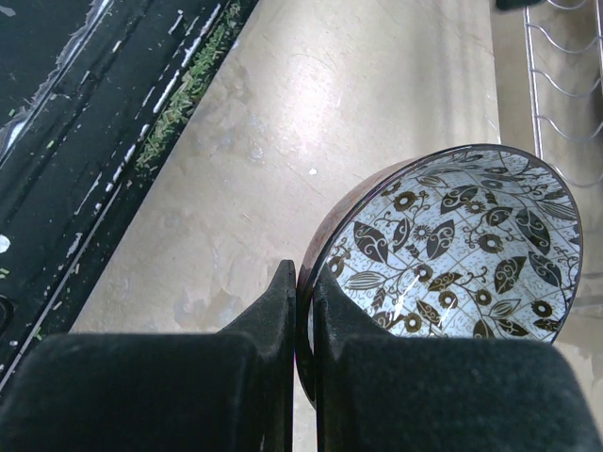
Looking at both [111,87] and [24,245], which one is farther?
[111,87]

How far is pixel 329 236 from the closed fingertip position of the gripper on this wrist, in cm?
3.8

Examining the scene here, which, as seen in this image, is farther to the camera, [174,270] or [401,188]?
[174,270]

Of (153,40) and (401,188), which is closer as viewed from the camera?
(401,188)

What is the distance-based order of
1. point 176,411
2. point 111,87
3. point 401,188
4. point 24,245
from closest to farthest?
1. point 176,411
2. point 401,188
3. point 24,245
4. point 111,87

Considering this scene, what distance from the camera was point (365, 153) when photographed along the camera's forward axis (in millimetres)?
300

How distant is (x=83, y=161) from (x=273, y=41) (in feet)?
0.540

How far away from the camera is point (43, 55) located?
0.767 ft

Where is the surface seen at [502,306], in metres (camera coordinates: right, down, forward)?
(0.088, 0.034, 0.166)

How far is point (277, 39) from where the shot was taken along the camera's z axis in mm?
287

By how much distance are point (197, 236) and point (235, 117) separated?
9.3cm

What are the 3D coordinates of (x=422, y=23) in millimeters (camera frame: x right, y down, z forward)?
(102, -185, 326)

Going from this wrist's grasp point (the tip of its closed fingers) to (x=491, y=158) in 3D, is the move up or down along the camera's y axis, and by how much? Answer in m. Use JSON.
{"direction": "up", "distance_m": 0.040}

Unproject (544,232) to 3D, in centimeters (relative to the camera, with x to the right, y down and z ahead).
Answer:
(9.5, 0.0, 14.7)

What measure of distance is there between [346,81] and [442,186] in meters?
0.180

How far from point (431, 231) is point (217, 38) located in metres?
0.217

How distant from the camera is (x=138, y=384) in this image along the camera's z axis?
33 mm

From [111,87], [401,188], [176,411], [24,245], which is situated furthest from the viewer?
[111,87]

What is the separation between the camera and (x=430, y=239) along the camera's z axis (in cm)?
17.4

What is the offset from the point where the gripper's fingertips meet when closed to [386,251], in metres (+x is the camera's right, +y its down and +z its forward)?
(0.038, -0.006, 0.023)

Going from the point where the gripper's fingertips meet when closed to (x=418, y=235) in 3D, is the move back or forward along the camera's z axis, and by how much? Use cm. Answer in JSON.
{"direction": "forward", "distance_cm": 2.3}

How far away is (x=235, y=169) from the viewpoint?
0.271m

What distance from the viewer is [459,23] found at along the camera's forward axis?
0.337m

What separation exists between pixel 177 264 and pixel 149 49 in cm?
15.1

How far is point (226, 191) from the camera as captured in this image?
0.879 feet

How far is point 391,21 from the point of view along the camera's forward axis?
1.039ft

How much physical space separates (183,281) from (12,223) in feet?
0.354
